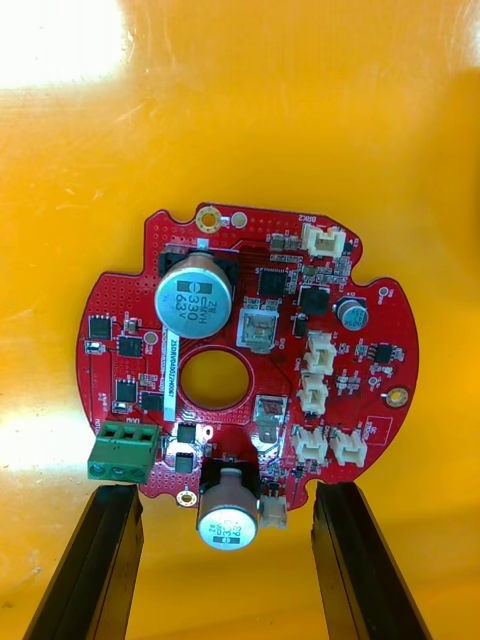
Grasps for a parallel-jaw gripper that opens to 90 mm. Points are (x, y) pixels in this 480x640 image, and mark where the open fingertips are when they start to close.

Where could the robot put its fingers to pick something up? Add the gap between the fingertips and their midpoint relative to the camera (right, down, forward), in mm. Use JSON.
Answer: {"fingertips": [[103, 259], [175, 526]], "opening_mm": 88, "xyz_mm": [-24, 29, 108]}

